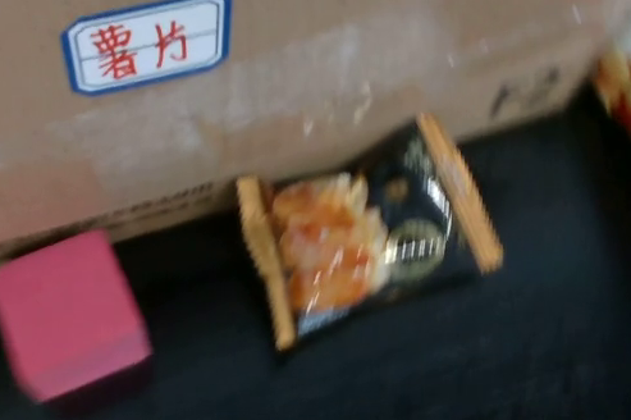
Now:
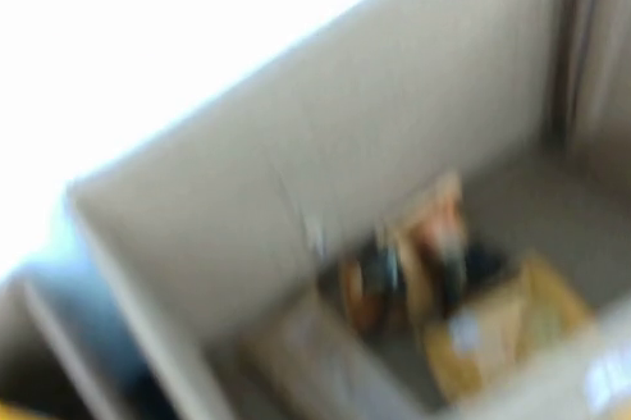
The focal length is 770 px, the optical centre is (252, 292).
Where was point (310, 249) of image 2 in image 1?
out of view
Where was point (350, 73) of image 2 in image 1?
out of view
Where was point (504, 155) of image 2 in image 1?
out of view
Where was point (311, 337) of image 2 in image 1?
out of view
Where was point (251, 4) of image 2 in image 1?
out of view
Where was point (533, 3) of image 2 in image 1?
out of view
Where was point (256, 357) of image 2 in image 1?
out of view
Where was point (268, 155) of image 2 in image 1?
out of view
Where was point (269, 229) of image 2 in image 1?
out of view
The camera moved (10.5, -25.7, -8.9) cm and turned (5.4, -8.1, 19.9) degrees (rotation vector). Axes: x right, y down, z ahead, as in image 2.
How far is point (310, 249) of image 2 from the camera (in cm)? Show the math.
In image 1: out of view, so can't triangulate
Depth by eye: about 51.7 cm
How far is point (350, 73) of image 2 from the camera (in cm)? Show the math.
In image 1: out of view, so can't triangulate
Depth by eye: about 42.4 cm
